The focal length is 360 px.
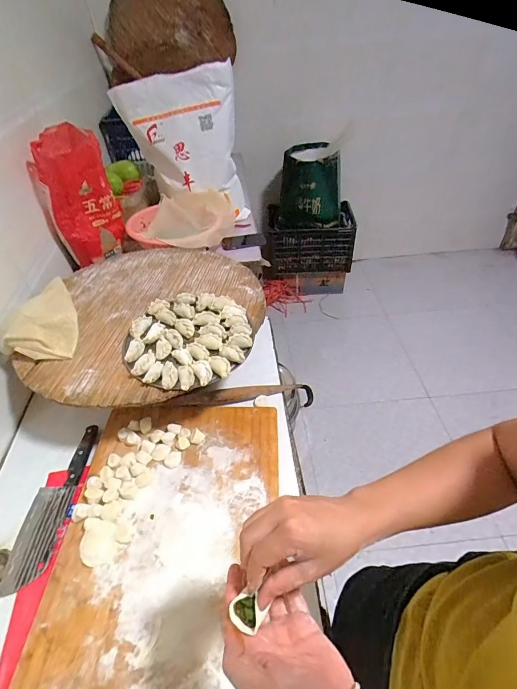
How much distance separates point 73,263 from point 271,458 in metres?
0.890

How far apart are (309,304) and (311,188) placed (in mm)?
717

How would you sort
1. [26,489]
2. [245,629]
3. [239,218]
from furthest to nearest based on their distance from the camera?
[239,218], [26,489], [245,629]

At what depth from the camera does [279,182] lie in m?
2.217

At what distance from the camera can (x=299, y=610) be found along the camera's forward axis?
1.068ft

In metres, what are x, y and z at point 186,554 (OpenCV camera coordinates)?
(-0.120, 0.348, 0.590)

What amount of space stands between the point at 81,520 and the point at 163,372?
29.1 cm

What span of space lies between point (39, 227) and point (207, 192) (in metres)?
0.551

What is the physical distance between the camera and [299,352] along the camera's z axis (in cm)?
186.1

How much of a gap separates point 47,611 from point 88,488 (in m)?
0.181

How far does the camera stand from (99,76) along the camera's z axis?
1.703m

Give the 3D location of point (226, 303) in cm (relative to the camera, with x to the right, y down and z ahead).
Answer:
(-7.2, -9.1, 79.7)

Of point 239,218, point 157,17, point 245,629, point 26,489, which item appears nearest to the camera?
point 245,629

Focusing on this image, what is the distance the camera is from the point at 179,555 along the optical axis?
23.23 inches

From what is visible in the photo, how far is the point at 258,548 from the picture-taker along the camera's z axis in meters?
0.308

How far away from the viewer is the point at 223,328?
2.450 feet

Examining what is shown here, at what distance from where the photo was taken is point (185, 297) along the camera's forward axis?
0.828 m

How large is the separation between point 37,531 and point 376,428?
1313 mm

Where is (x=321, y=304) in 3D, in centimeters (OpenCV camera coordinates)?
(41.3, -26.4, 233.4)

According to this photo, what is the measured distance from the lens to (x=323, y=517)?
0.314 metres

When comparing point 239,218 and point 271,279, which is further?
point 271,279

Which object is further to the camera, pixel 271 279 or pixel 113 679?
pixel 271 279

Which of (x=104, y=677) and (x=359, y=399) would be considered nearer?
(x=104, y=677)
